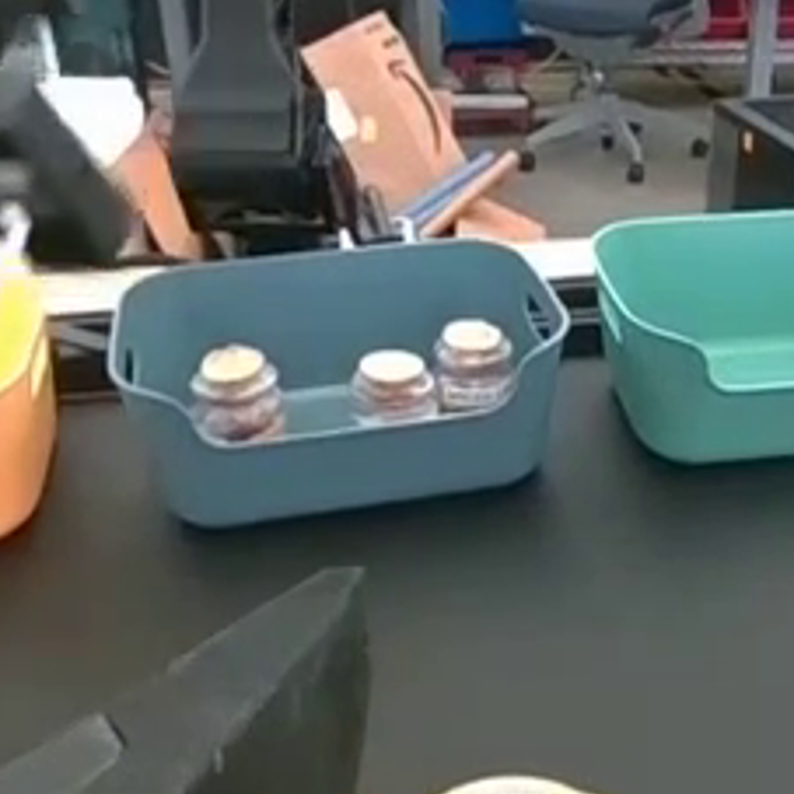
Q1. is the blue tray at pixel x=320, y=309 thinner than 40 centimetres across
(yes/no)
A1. Yes

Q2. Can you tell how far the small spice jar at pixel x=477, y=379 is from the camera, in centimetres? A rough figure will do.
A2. Approximately 54 centimetres.

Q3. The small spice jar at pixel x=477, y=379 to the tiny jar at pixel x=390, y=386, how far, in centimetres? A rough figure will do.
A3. Approximately 5 centimetres.

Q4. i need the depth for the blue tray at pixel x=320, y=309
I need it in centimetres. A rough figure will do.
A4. It's about 60 centimetres away.

